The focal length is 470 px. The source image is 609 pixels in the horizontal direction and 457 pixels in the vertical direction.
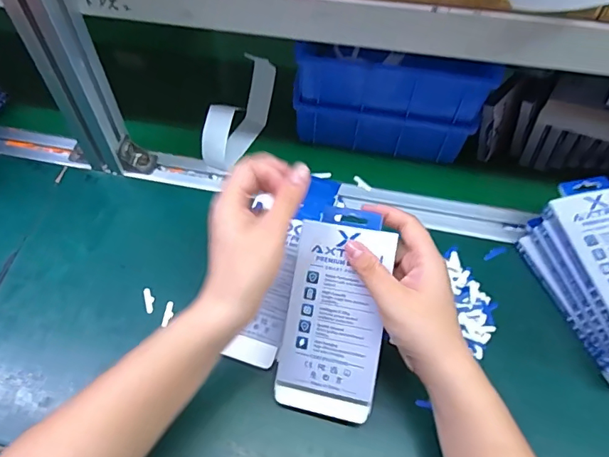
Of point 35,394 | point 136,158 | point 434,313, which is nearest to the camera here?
point 434,313

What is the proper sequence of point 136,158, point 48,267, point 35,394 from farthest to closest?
point 136,158, point 48,267, point 35,394

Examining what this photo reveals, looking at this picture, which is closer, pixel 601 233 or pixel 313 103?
pixel 601 233

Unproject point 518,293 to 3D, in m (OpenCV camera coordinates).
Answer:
(0.205, 0.063, 0.476)

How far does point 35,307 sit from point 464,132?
1.561ft

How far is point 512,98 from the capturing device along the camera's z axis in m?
0.521

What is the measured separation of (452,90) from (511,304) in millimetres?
216

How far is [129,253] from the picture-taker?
1.576 feet

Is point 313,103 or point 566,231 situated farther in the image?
point 313,103

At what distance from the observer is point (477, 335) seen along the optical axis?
1.473 feet

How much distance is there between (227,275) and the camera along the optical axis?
0.335 m

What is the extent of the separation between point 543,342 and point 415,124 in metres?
0.247

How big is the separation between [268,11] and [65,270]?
32.3cm

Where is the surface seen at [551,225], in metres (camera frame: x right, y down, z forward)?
(0.228, -0.003, 0.461)

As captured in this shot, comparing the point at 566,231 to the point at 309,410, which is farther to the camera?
the point at 566,231

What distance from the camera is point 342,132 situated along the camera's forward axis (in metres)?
0.539

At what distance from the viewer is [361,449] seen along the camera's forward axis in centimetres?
39.9

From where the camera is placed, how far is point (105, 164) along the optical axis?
0.526 metres

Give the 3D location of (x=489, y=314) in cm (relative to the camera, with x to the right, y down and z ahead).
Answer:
(17.2, 8.1, 45.9)

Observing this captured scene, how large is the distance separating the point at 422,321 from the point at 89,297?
31.7 cm

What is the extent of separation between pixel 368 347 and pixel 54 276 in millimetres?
323

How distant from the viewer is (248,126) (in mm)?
581

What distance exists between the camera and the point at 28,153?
1.801 feet
